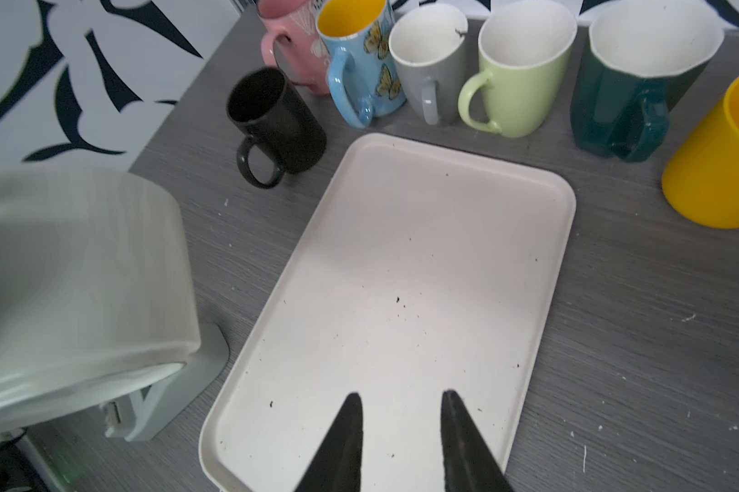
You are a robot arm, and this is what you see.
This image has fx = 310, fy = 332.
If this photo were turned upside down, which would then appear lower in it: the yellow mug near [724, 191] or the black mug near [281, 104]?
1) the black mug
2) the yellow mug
1
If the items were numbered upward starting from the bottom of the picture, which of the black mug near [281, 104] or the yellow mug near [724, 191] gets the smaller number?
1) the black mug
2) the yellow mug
2
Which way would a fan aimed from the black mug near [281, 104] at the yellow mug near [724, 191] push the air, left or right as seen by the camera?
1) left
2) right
2
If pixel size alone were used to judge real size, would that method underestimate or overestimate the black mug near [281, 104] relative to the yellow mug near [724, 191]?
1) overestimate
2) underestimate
2
